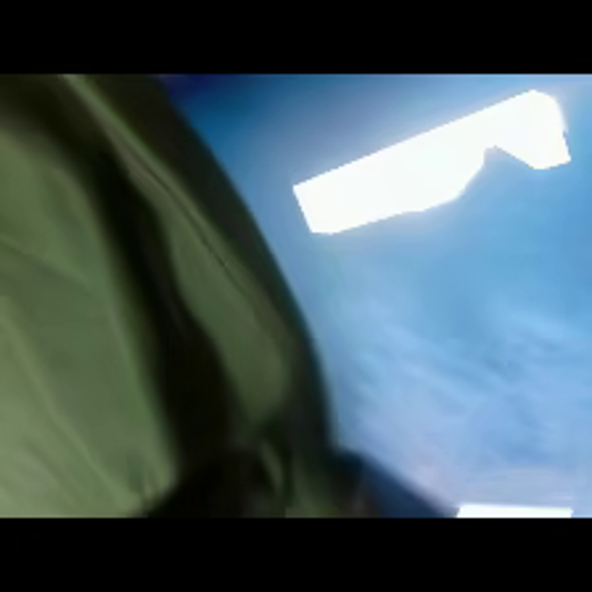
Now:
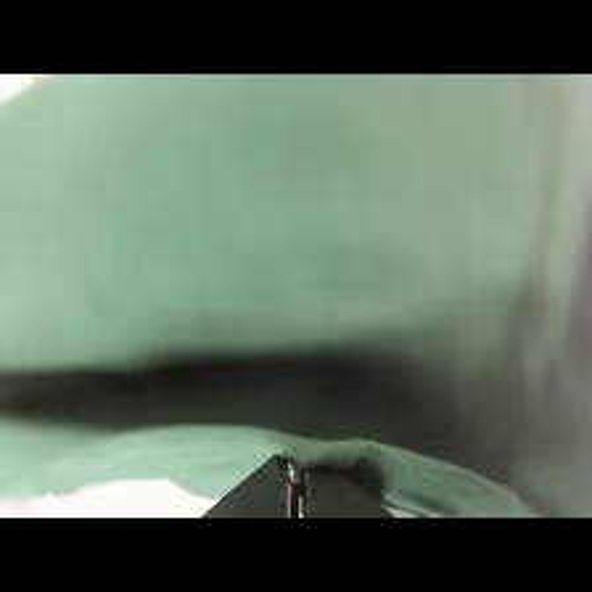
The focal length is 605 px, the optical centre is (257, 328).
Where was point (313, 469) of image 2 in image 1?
on the gripper
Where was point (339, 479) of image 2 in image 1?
on the gripper
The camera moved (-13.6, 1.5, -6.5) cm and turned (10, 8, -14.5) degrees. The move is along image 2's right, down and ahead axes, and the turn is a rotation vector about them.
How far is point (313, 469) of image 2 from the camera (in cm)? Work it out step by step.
In image 1: it moves with the camera, so can't triangulate
Depth by eye: about 17.1 cm
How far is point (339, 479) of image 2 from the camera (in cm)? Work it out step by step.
In image 1: it moves with the camera, so can't triangulate
Depth by eye: about 16.1 cm
